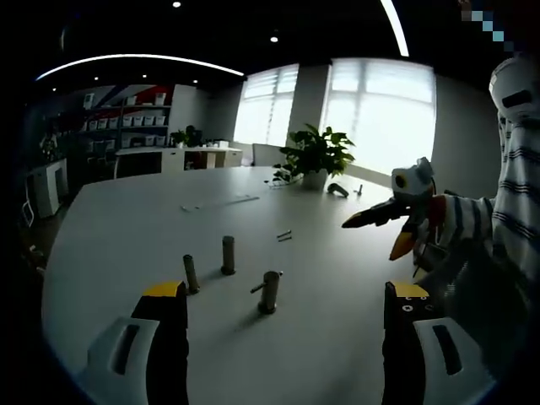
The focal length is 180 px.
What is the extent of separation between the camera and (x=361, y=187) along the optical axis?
1.078 meters

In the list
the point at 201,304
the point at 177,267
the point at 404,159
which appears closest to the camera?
the point at 201,304

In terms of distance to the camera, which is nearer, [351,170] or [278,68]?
[351,170]

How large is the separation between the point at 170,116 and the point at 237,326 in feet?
18.250

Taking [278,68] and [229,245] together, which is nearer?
[229,245]

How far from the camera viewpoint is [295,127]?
9.586 feet

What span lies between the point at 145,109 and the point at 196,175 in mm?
4818

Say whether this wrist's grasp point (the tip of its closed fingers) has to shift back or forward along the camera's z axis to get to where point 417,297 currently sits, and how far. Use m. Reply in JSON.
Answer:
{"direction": "back", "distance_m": 0.047}

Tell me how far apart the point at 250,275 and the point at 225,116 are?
5016 millimetres

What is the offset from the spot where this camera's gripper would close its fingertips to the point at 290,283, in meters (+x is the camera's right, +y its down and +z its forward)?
(0.010, 0.072, 0.166)

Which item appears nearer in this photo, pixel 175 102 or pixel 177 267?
pixel 177 267

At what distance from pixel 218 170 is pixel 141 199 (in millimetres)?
660

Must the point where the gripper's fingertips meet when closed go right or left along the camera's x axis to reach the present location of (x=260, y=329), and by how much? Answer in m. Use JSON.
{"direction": "left", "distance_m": 0.032}

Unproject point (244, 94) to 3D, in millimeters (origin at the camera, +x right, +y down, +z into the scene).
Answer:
(-965, -2846, 3813)

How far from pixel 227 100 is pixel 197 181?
459.7cm

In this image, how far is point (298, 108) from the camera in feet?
9.206

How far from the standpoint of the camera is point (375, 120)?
6.864ft

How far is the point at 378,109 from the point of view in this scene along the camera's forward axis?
2025 millimetres

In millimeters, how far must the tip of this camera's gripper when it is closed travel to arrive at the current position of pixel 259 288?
87

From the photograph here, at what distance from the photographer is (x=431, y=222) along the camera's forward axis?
0.810 feet

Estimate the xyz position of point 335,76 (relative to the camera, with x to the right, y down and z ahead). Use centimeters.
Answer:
(88.3, -216.8, 230.6)

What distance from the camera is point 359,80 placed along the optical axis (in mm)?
2081

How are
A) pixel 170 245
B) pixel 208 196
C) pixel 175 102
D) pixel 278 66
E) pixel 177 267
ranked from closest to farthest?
pixel 177 267
pixel 170 245
pixel 208 196
pixel 278 66
pixel 175 102

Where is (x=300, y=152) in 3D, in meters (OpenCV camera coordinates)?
(0.097, -0.285, 0.910)

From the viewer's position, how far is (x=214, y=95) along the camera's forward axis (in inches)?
179.78

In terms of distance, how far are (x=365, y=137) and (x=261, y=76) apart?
9.570ft

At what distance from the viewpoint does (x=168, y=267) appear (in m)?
0.249
